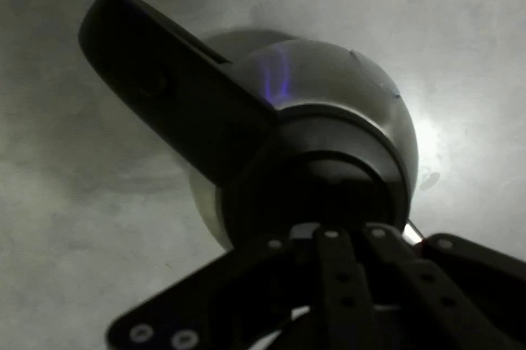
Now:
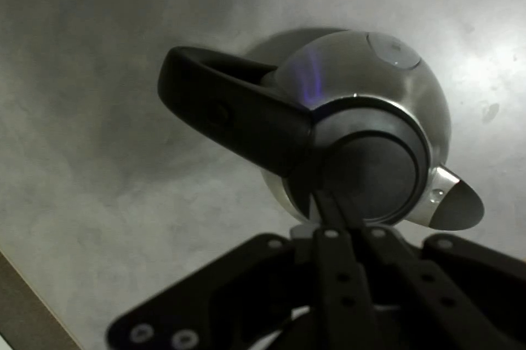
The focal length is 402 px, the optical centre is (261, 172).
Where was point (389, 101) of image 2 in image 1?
[370, 122]
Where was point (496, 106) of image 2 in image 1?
[436, 175]
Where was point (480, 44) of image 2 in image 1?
[439, 108]
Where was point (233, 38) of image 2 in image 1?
[188, 21]
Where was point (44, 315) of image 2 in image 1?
out of view
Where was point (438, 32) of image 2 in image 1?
[403, 83]
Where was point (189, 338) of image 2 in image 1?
on the gripper
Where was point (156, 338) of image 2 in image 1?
on the gripper
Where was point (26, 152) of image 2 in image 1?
out of view
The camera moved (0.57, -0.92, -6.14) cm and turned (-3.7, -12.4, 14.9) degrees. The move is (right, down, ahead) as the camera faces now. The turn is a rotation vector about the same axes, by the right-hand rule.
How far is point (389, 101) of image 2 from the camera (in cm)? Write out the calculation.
In image 1: (370, 122)
Lens distortion: small
With the camera's turn undone = (370, 122) rotated by (3.7, 12.4, -14.9) degrees = (450, 49)
Shift in x = 450 - 389 = 61 px
Pixels from centre = 450 - 261 = 189 px
Depth = (focal length * move right - pixels from centre * move ahead) / shift = (402 * 0.57 - 189 * (-6.14)) / 61 = (229.14 - (-1160.46)) / 61 = 1389.6 / 61 = 22.8 cm
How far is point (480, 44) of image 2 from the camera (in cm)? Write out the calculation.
In image 1: (439, 108)
Lens distortion: small
With the camera's turn undone = (439, 108) rotated by (3.7, 12.4, -14.9) degrees = (528, 8)
Shift in x = 528 - 480 = 48 px
Pixels from centre = 528 - 261 = 267 px
Depth = (focal length * move right - pixels from centre * move ahead) / shift = (402 * 0.57 - 267 * (-6.14)) / 48 = (229.14 - (-1639.38)) / 48 = 1868.52 / 48 = 38.9 cm
